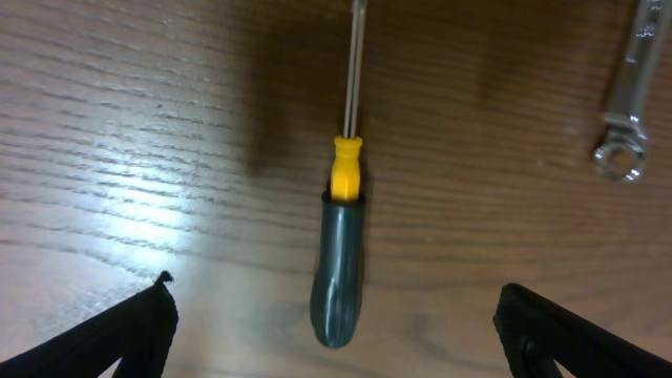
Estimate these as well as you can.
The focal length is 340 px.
TCP centering move for the small metal wrench: 13.4 cm right; 2.6 cm up.
end effector tip to the yellow handle distance: 5.1 cm.
end effector lateral offset to the screwdriver: 0.2 cm right.
the small metal wrench observed depth: 15.4 cm.
fingertip plane to the screwdriver: 4.2 cm.
